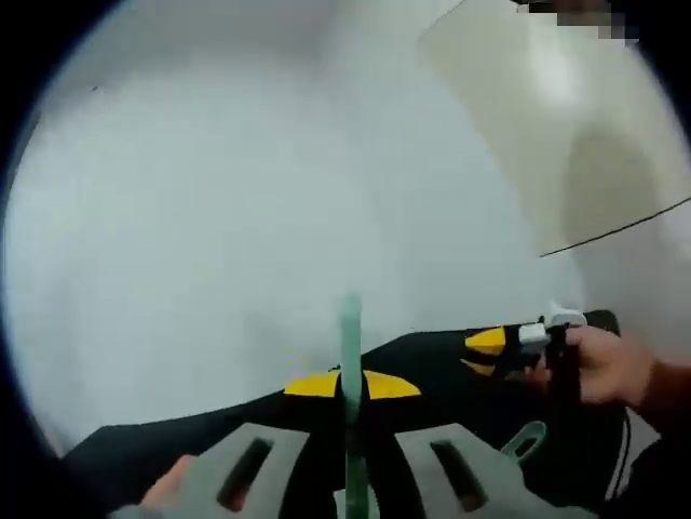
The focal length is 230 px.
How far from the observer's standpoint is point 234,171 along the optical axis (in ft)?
2.032

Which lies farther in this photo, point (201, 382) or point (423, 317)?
point (423, 317)

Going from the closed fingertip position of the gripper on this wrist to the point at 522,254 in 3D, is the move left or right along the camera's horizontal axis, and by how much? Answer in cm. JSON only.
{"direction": "right", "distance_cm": 39.6}

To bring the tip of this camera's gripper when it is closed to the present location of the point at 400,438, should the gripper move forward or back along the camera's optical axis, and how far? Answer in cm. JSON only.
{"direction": "back", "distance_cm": 7.1}

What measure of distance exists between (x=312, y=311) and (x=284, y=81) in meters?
1.030

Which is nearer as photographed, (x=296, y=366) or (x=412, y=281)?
(x=296, y=366)

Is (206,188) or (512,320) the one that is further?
(206,188)

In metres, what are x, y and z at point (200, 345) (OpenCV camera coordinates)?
(-0.408, 0.209, 0.484)

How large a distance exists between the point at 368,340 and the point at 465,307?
13.12 inches

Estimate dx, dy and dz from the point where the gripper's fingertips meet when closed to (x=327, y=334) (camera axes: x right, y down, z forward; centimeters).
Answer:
(-7.4, 15.6, 55.1)

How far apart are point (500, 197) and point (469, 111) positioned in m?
0.238

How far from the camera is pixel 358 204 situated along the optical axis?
0.830 metres

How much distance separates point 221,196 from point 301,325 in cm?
46.3

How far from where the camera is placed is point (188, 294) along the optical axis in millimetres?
496

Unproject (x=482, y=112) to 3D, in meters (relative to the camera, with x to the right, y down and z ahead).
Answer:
(0.320, -0.381, 0.401)

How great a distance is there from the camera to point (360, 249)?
79.2 centimetres

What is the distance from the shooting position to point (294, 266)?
2.185 ft

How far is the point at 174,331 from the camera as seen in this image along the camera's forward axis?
1.489 ft

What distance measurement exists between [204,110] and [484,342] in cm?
104.4

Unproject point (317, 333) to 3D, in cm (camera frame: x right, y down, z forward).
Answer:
(-10.4, 19.9, 65.9)

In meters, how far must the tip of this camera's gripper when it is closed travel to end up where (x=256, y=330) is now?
0.535

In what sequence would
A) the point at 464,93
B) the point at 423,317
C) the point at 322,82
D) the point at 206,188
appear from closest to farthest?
1. the point at 464,93
2. the point at 206,188
3. the point at 423,317
4. the point at 322,82

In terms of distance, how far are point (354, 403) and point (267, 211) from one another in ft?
2.186

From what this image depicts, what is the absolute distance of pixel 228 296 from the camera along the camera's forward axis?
0.552 meters

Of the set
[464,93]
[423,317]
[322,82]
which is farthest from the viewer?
[322,82]

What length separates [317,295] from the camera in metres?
0.685

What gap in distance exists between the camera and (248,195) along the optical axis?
63.3 centimetres
